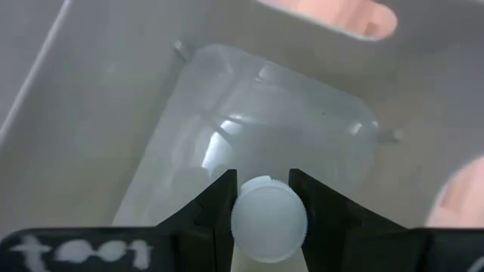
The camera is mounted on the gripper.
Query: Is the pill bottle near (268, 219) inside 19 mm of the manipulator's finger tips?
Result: Nope
